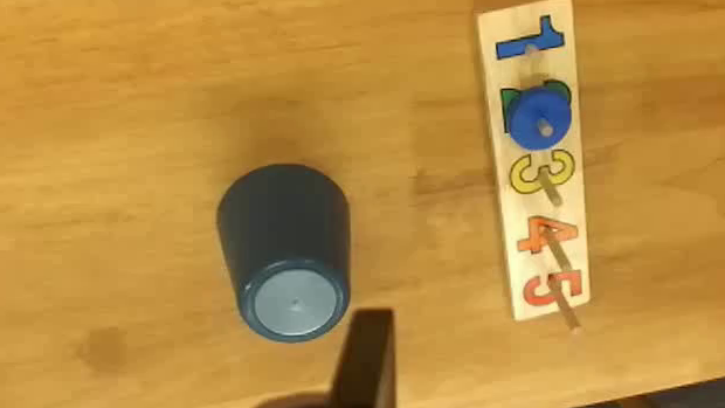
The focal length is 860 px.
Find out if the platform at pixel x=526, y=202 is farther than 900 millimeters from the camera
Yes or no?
no

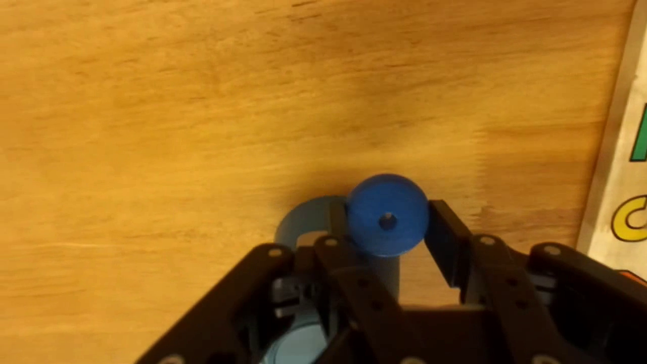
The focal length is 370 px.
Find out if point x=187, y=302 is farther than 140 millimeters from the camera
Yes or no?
yes

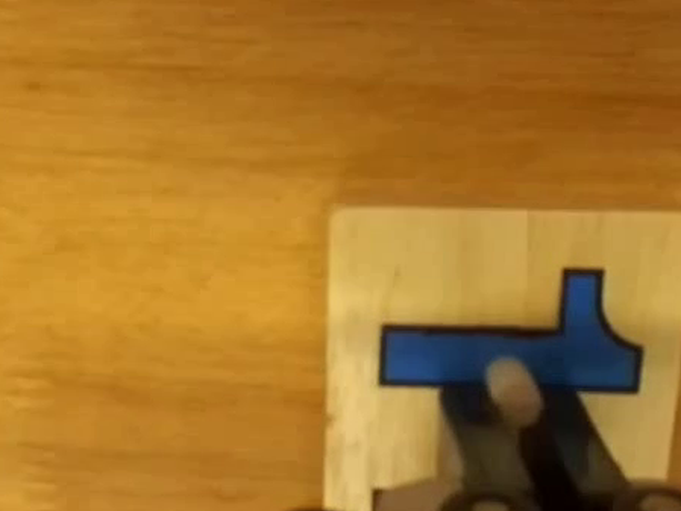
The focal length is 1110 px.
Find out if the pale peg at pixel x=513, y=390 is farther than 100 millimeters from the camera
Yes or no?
yes

